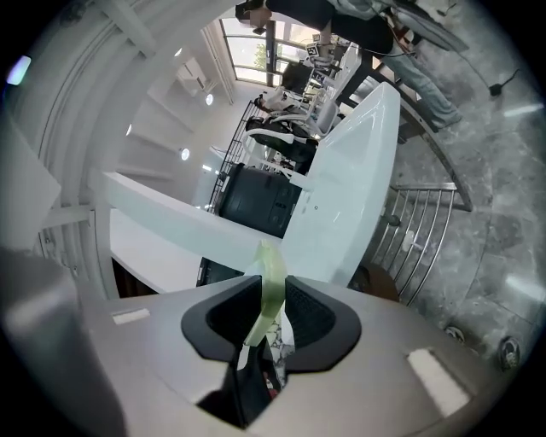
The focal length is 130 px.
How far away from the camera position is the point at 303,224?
56.2 cm

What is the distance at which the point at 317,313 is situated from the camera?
64mm

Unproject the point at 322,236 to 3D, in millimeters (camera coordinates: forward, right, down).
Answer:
(554, 220, 98)

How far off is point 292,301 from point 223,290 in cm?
5.2

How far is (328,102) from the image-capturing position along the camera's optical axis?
2.718ft

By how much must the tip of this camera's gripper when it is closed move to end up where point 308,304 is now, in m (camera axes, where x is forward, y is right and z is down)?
(-0.035, 0.029, 0.004)

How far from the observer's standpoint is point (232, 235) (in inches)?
27.23

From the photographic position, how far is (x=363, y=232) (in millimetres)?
206

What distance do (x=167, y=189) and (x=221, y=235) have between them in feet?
20.866

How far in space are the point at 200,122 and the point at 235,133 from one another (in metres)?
1.707

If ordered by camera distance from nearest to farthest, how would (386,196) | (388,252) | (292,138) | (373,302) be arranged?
1. (373,302)
2. (386,196)
3. (292,138)
4. (388,252)

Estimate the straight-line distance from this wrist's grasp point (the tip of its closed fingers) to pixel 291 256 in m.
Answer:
0.505

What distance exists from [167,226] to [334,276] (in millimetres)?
888

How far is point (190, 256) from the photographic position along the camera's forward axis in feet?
4.053

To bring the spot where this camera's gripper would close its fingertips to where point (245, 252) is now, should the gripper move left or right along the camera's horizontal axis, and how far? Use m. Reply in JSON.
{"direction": "left", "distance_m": 0.152}

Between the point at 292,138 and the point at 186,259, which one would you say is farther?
the point at 186,259

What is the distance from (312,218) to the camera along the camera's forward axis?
55.6cm

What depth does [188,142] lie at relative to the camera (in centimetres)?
470.1

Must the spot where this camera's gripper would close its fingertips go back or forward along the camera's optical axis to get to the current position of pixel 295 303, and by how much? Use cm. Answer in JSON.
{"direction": "back", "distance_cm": 2.2}

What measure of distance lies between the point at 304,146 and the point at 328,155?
2.810ft

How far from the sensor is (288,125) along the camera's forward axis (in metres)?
1.257

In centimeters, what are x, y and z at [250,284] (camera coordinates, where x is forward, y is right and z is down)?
(8.4, -1.6, 4.9)

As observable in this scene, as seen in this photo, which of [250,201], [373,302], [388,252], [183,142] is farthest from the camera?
[183,142]

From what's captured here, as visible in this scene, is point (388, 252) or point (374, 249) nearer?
point (388, 252)

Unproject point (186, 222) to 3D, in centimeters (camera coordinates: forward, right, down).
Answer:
(66.8, -50.5, 4.3)

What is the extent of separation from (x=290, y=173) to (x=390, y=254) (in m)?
0.687
